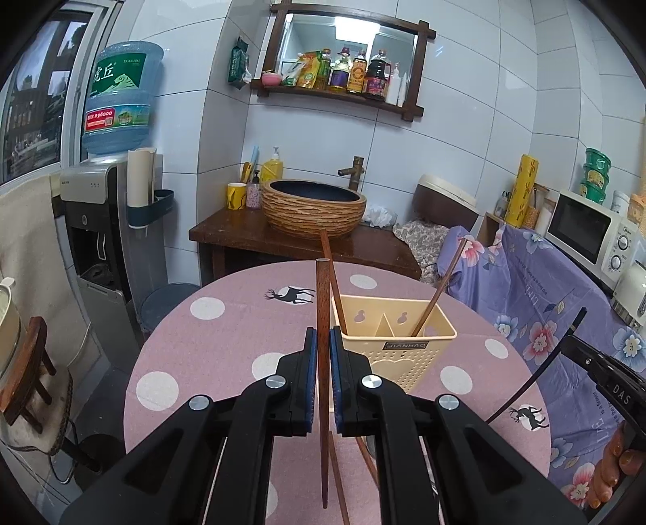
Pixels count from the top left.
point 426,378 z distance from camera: 0.377 m.
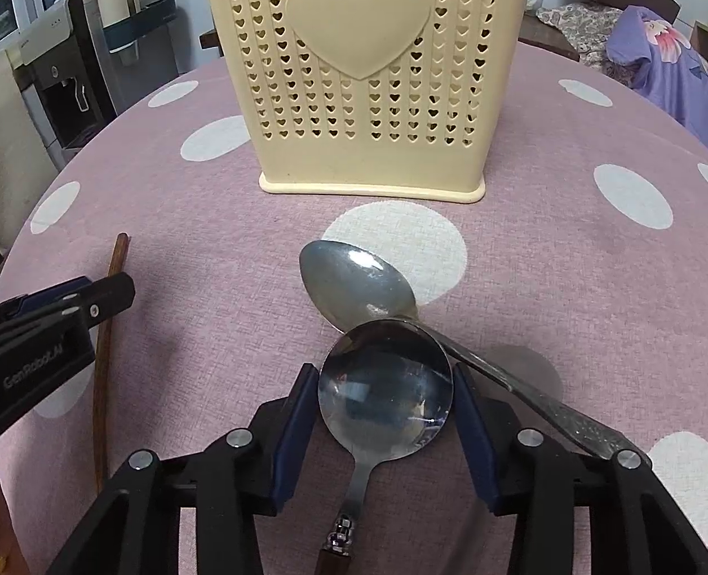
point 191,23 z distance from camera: 0.610 m.
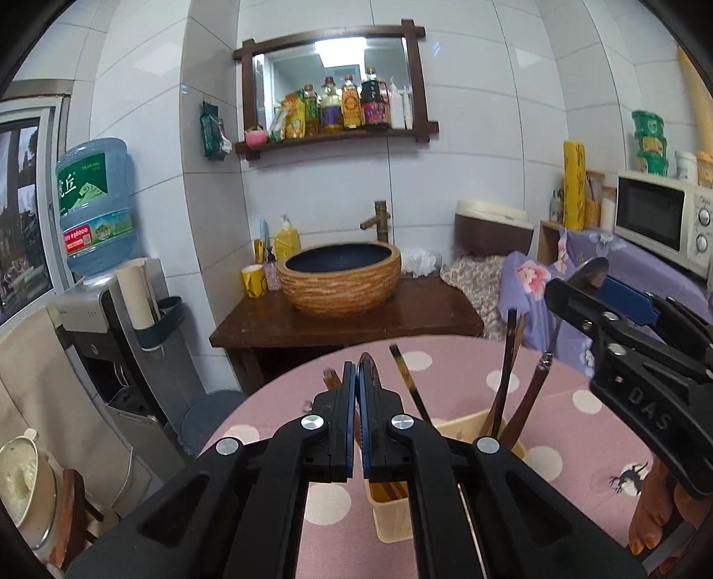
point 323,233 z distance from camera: 1.067 m.
